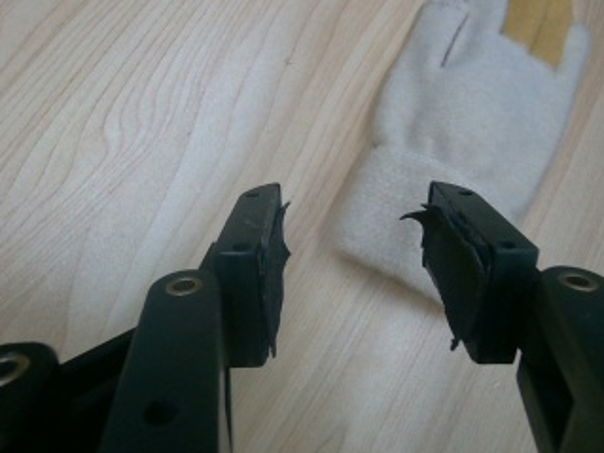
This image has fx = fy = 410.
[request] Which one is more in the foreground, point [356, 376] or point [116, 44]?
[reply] Point [356, 376]
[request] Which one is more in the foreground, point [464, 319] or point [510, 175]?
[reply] Point [464, 319]
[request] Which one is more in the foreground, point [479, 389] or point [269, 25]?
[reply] Point [479, 389]
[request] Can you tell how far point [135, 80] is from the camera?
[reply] About 20.0 centimeters
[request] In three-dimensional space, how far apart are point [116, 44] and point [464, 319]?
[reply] About 20.3 centimeters
